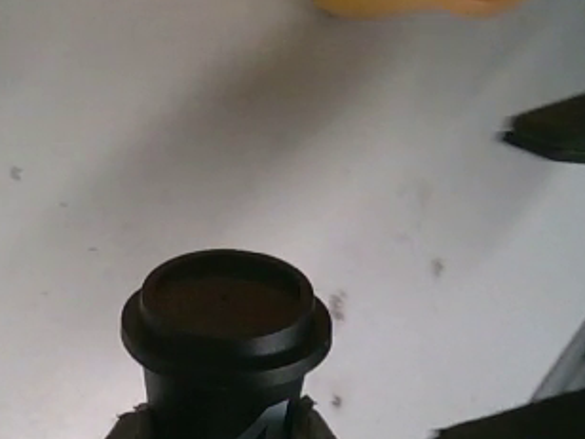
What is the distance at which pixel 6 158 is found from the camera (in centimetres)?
22.9

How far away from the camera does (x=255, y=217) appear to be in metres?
0.294

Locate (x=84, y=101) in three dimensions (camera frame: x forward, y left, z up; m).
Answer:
(0.247, 0.069, 0.039)

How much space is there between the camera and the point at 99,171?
0.822ft

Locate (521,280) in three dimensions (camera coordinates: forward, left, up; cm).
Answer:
(41.0, -11.8, -3.3)

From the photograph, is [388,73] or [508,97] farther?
[508,97]

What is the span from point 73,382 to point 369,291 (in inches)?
5.67

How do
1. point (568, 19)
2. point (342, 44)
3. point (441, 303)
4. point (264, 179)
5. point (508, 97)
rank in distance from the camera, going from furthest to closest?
point (568, 19) → point (508, 97) → point (441, 303) → point (342, 44) → point (264, 179)

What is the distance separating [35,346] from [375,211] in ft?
0.537

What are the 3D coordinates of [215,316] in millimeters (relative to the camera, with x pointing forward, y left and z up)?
(123, 13, -16)

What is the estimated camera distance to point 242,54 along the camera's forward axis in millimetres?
289

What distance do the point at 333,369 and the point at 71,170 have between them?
0.480ft

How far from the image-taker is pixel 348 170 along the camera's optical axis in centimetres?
32.6

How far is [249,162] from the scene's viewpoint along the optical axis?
0.292 m

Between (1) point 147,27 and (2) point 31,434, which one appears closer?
(2) point 31,434

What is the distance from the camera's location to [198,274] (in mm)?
135

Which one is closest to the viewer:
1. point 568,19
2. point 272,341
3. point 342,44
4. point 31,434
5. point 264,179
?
point 272,341

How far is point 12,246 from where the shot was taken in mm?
230

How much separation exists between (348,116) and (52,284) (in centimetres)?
14.7

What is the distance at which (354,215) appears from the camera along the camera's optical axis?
32.9 centimetres

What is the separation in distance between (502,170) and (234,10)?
0.571 ft

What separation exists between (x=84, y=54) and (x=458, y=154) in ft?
0.637
